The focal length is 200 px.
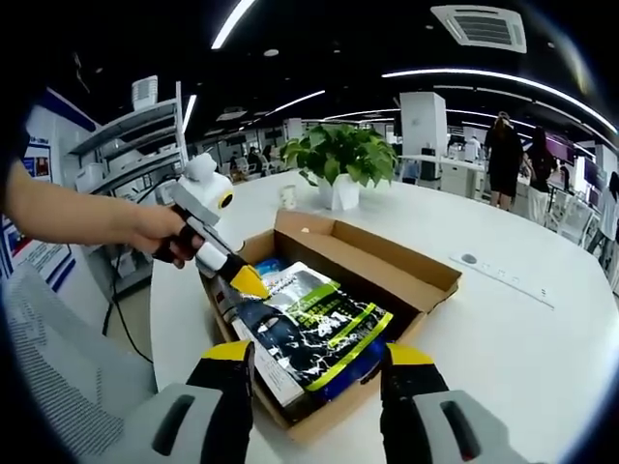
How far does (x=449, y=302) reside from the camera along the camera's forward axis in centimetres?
27.9

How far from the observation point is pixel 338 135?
533mm

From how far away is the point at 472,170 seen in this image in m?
2.227

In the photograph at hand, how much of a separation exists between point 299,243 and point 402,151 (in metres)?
5.636

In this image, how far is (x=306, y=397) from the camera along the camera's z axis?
0.444 ft

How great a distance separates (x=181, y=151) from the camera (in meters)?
1.510

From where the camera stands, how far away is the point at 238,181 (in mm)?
4998

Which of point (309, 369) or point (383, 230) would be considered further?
point (383, 230)

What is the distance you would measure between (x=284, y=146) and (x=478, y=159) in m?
5.483

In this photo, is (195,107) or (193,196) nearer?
(193,196)

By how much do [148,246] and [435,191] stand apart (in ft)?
3.571

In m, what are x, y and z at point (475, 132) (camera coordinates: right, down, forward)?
(4.830, -3.566, 4.054)

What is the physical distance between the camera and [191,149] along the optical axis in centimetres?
504.2

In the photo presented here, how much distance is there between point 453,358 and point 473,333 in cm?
5.8

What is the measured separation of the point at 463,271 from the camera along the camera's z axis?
33.8cm

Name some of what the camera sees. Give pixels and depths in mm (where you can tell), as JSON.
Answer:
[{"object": "open brown cardboard shoe box", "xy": [387, 266]}, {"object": "small white cup", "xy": [288, 196], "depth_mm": 732}, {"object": "white pot", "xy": [340, 190], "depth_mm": 651}]

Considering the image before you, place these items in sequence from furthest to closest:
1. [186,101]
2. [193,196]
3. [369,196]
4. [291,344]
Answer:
[186,101] > [369,196] > [193,196] > [291,344]

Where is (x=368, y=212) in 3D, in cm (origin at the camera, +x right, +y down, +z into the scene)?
(17.1, -12.5, 66.2)
